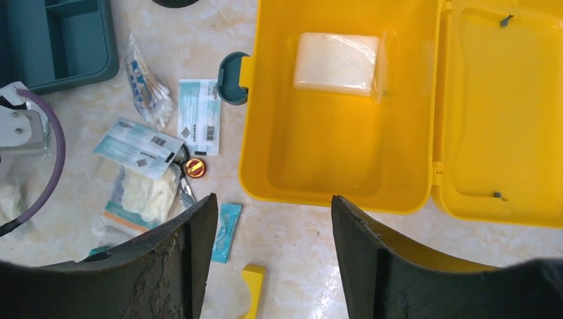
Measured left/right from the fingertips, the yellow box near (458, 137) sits 6.5 inches to the right.
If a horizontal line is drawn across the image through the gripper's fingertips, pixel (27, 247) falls below it.
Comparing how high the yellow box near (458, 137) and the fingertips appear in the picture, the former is higher.
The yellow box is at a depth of 10.2 inches.
